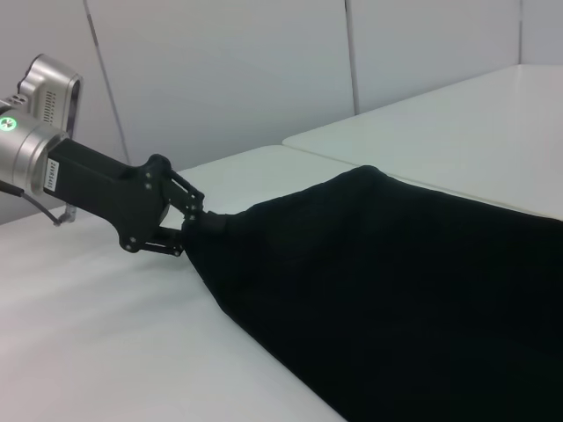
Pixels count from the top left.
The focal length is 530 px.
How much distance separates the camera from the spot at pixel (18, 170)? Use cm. Approximately 43.8 cm.
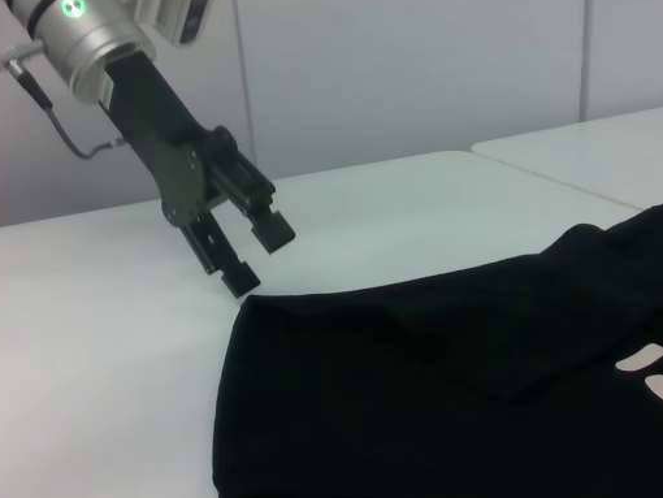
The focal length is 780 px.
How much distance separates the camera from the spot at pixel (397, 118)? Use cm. Approximately 90.9 cm.
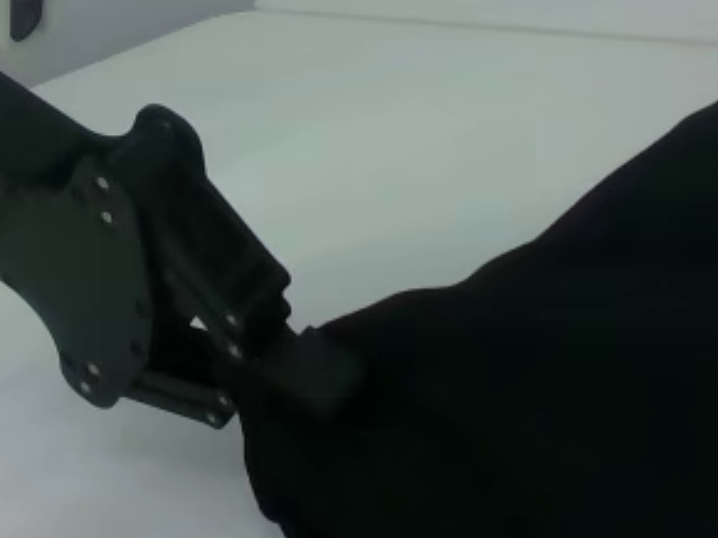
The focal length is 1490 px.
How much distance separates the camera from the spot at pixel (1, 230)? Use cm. Approximately 36.6 cm.
